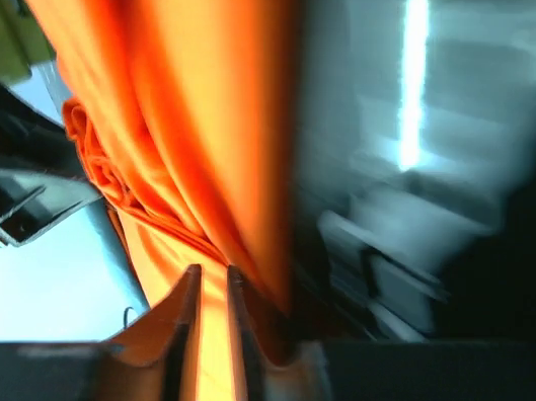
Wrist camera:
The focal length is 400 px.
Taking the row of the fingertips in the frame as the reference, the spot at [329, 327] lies below it.
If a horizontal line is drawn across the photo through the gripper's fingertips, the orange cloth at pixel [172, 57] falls above it.
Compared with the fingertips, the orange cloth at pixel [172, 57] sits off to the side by 12 millimeters to the left.
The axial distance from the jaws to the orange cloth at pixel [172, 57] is 30 millimeters.
